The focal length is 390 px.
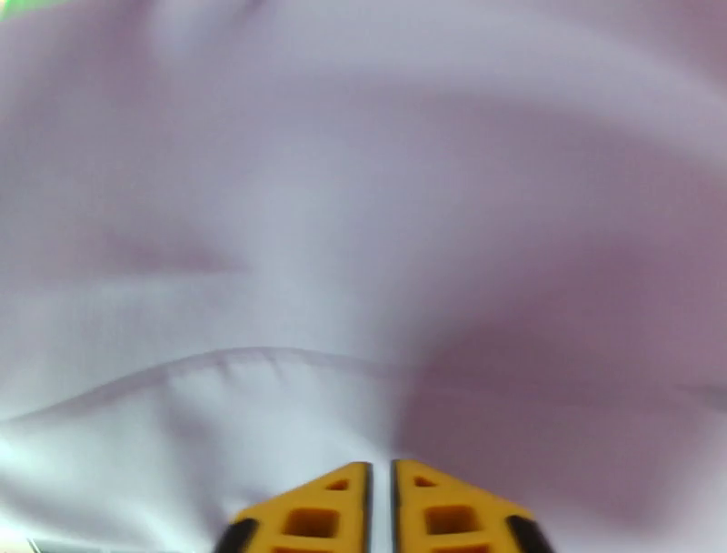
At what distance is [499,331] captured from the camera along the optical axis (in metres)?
0.08

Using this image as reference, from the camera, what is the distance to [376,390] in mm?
101

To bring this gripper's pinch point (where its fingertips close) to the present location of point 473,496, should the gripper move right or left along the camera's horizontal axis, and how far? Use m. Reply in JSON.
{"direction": "right", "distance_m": 0.018}

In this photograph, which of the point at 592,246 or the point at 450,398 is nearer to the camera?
the point at 592,246

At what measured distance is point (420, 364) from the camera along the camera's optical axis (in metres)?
0.09

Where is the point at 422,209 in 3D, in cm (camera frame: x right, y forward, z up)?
(1.1, 8.6, 1.7)

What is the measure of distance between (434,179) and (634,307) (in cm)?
5.3

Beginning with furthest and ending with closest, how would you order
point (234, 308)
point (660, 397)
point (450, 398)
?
point (234, 308) → point (450, 398) → point (660, 397)

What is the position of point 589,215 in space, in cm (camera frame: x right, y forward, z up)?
(4.4, 6.9, 1.5)

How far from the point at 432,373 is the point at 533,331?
0.03m

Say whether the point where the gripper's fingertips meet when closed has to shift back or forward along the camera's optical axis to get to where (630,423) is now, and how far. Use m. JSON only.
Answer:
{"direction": "back", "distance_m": 0.019}

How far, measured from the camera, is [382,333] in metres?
0.10

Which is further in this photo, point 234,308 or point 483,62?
point 234,308

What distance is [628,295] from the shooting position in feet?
0.22

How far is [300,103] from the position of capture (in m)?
0.10

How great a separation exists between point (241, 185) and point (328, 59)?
4.6 centimetres

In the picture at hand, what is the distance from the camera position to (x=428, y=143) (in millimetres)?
82

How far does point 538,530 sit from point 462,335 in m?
0.05

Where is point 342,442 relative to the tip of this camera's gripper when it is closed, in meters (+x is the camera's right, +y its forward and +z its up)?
(-0.012, 0.020, 0.002)

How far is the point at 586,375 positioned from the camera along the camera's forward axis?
0.07 meters

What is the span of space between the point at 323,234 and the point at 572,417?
7.9cm

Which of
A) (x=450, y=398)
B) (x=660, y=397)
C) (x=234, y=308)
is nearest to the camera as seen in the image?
(x=660, y=397)

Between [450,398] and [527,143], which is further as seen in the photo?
[450,398]

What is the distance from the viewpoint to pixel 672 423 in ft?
0.21

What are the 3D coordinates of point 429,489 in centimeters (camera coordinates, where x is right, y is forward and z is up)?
(1.2, 7.3, -4.3)

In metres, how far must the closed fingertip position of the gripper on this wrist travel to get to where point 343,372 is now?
0.03

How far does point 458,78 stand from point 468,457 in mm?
94
